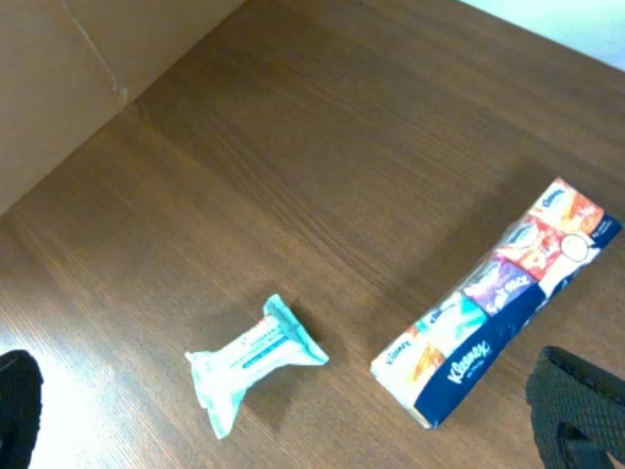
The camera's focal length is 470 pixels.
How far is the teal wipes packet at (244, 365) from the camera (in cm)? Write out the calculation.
Actual size ≈ 11.5 cm
Edge pixels: (200, 398), (301, 324)
Size in pixels = √((301 − 200)² + (398 − 324)²) = 125 px
Distance = focal length × actual size / size in pixels = 470 × 11.5 / 125 = 43.2 cm
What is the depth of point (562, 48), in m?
0.61
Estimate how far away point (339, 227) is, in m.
0.53
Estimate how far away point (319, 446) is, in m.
0.44
